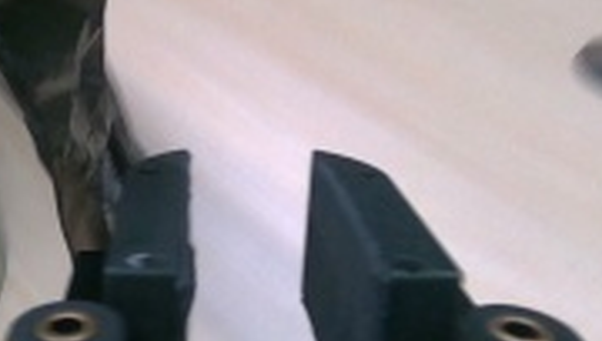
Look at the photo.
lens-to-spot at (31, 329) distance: 64 millimetres.
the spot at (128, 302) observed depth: 72 millimetres.
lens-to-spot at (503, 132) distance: 358 millimetres.
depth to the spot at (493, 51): 398 millimetres.
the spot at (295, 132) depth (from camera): 350 millimetres.
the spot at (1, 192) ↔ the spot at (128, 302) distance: 271 millimetres.
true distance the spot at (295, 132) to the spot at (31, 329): 288 millimetres.
